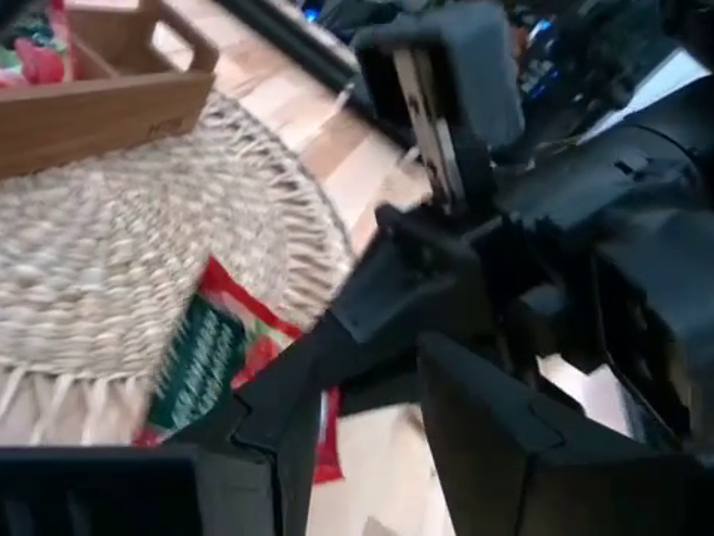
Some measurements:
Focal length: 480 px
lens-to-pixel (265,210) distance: 0.347 meters
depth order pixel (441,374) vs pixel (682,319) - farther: pixel (682,319)
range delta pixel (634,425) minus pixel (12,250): 0.252 meters
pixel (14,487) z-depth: 0.033 meters
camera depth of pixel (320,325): 0.165 meters
